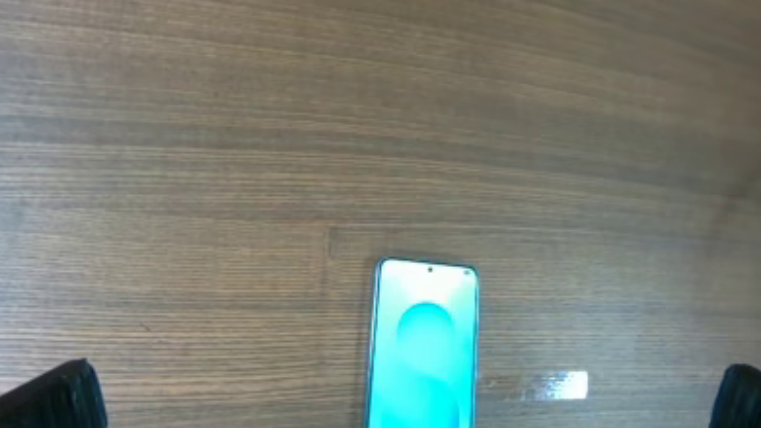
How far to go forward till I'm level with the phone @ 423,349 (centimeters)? 22.9 cm
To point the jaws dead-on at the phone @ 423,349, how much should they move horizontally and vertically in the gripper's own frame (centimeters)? 0.4 cm right, then 19.5 cm down
